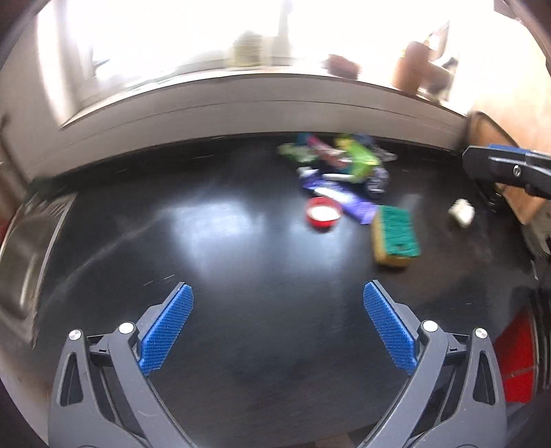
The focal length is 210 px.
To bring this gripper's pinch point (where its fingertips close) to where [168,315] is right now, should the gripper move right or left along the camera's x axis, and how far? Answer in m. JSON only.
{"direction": "left", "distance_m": 0.050}

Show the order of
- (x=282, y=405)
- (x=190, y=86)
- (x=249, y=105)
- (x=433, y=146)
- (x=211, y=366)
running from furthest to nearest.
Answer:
(x=433, y=146) > (x=249, y=105) > (x=190, y=86) > (x=211, y=366) > (x=282, y=405)

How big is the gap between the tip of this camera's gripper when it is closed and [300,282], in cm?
14.6

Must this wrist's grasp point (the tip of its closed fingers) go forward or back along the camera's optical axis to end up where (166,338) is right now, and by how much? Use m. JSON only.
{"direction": "back", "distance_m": 0.054}

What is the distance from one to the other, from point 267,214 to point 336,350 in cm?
22.4

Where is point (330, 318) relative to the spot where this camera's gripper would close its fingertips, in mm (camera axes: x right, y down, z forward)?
(68, 82, 107)

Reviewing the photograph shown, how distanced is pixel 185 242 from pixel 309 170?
245 mm

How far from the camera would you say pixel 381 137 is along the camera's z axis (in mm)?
447

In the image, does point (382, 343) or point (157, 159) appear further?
point (157, 159)

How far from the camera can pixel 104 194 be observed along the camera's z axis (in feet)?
1.166

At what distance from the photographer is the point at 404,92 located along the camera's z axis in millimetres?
346

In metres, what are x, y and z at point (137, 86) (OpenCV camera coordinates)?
(-0.289, -0.288, 0.300)

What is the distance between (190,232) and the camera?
1.006 feet

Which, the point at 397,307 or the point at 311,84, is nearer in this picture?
the point at 397,307

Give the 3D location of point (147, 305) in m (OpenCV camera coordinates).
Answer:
(-0.173, 0.110, 0.231)

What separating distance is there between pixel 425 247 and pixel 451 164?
0.442 m

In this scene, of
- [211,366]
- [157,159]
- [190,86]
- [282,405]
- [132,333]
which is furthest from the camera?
[157,159]

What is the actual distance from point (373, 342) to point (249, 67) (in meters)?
0.498

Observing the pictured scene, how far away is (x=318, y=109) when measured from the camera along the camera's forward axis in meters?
0.387

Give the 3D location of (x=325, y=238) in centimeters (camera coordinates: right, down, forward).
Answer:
(7.4, 2.2, 31.0)

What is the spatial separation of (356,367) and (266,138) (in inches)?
17.10

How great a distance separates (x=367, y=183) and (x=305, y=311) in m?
0.263

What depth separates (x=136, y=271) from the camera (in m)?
0.259

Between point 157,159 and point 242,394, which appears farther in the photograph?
point 157,159

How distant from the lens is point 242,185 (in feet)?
1.223

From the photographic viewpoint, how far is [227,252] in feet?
0.950

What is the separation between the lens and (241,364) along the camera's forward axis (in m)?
0.200
